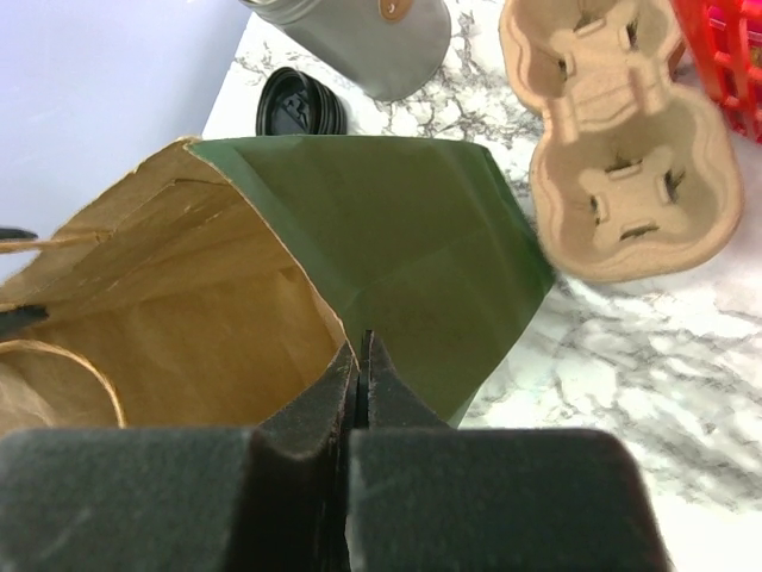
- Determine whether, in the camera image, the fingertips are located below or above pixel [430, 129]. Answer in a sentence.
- In the camera image, the fingertips are below pixel [430, 129].
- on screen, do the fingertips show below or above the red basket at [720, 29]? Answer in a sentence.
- In the image, the fingertips are below the red basket at [720, 29].
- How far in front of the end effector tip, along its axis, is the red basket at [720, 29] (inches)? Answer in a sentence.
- Moving straight along its axis, the tool tip reaches the level of the red basket after 4.2 inches.
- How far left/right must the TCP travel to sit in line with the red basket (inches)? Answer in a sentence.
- The lateral shift required before the jaws line up with the red basket is 5.3 inches to the right.
